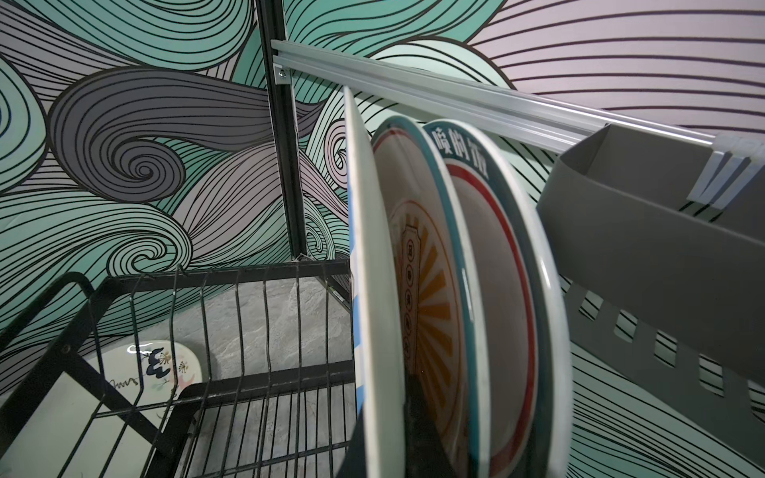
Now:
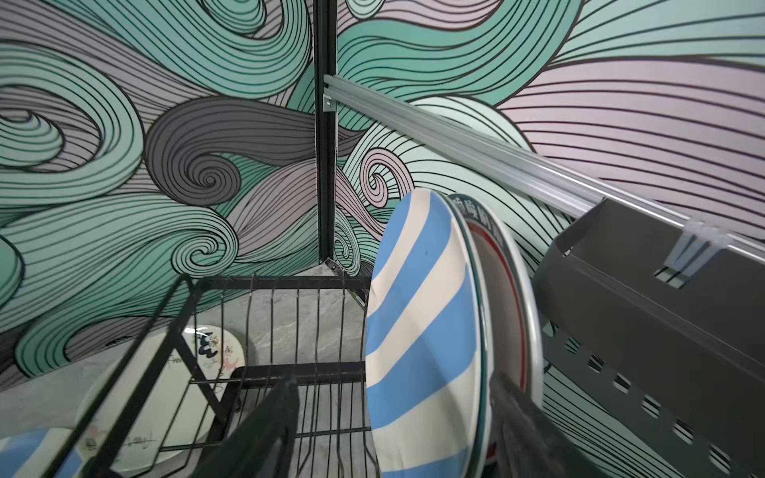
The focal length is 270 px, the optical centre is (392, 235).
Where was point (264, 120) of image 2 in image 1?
[206, 97]
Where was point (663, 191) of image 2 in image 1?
[679, 112]
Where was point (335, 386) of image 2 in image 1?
[311, 393]
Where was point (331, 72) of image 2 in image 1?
[280, 37]
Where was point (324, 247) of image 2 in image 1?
[295, 242]
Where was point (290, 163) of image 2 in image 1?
[244, 148]
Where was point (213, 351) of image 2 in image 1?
[164, 370]
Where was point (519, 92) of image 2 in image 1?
[491, 19]
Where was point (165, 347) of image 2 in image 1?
[38, 376]
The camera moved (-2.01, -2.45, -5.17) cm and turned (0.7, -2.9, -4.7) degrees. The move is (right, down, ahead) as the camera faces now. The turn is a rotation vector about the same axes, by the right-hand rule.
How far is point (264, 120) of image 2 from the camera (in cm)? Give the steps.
In image 1: (206, 97)
Lens distortion: small, but non-square pixels can throw off triangulation
Depth ≈ 49.1 cm
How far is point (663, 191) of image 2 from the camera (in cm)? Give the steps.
In image 1: (679, 112)
Lens distortion: small
With the camera's turn undone = (679, 112) rotated by (-0.7, 2.9, 4.7) degrees = (718, 135)
Parallax in y = 135 − 191 = -56 px
Pixels from centre = 135 − 235 = -100 px
Depth = (focal length × move down − pixels from centre × move ahead) ÷ parallax = (270 × (-2.45) − (-100) × (-5.17)) ÷ (-56) = (-661.5 − 517) ÷ (-56) = -1178.5 ÷ (-56) = 21.0 cm
